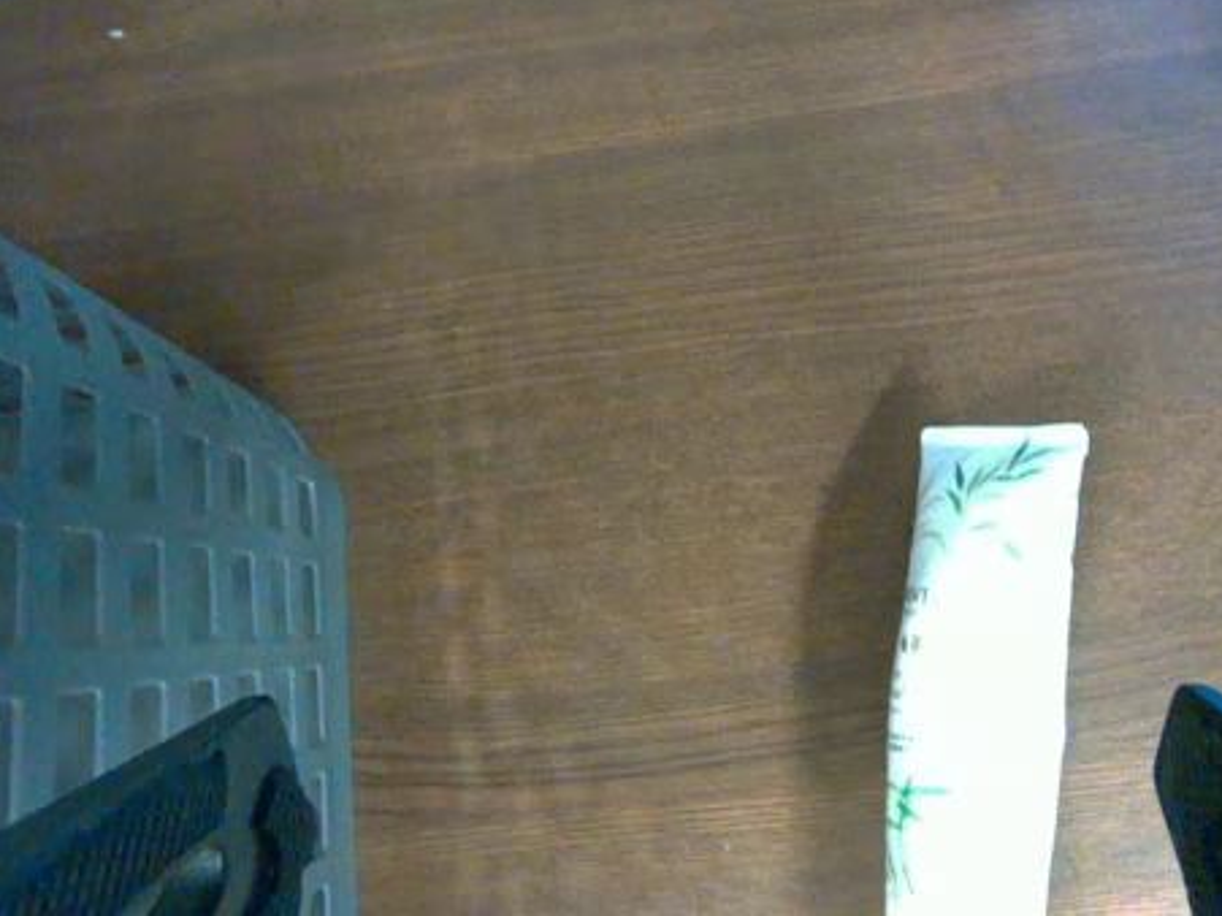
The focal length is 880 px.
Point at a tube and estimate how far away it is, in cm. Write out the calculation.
Position in the image: (979, 681)
Edge pixels: (896, 663), (1066, 677)
Size in pixels = √((1066 - 896)² + (677 - 663)²) = 171 px
Actual size ≈ 5.7 cm
Depth = focal length · actual size / size in pixels = 880 · 5.7 / 171 = 29.3 cm
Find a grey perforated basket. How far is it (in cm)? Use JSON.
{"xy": [107, 505], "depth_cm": 21.7}
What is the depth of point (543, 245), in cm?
39.7
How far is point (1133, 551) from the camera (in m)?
0.34
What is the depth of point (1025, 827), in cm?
28.5
